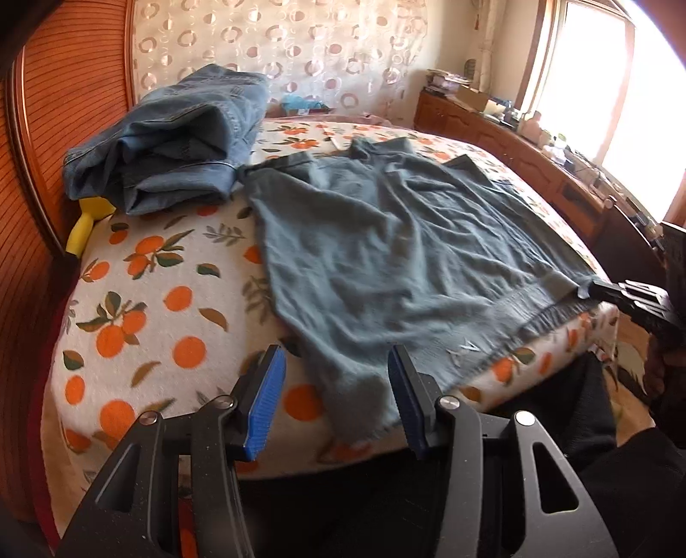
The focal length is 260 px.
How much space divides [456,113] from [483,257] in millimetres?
1995

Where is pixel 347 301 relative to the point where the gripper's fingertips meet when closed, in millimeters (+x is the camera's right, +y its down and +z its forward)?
(7, -27, 36)

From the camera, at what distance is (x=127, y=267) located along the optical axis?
159mm

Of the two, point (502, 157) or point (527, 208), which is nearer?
point (527, 208)

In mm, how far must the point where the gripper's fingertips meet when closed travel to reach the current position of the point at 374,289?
62

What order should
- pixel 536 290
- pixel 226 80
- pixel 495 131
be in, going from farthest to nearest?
pixel 495 131 > pixel 226 80 > pixel 536 290

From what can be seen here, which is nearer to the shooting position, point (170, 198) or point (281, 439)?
point (281, 439)

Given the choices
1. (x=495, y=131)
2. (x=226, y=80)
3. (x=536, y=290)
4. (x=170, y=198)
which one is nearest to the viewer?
(x=170, y=198)

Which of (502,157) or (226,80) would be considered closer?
(226,80)

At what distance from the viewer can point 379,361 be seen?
14.1cm

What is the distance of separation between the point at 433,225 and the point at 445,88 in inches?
87.45

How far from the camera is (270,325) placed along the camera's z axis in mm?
150

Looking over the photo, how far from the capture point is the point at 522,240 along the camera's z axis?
25.7cm

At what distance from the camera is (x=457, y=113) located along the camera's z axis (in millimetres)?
1518

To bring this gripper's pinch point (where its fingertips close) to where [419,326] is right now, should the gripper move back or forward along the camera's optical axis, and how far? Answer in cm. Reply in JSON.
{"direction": "forward", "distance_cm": 2.9}

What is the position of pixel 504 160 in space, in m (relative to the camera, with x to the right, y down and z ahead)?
(1.071, -0.818, 1.298)

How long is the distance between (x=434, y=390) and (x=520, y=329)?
0.466 feet

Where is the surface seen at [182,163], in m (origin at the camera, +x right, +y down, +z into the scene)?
(-0.135, -0.110, 0.185)

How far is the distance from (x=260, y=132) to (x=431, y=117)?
2057mm

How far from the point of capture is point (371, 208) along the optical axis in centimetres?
21.2

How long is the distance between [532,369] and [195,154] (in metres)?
0.326

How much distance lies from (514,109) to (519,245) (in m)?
2.019

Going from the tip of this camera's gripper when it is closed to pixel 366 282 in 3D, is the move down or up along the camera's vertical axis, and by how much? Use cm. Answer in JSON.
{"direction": "up", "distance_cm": 3.9}

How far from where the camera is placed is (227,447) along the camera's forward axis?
6.1cm

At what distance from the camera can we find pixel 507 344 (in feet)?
0.525

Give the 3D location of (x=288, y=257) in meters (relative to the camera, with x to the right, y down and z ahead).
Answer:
(-0.034, -0.022, 0.183)

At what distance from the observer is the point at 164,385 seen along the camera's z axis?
115 mm
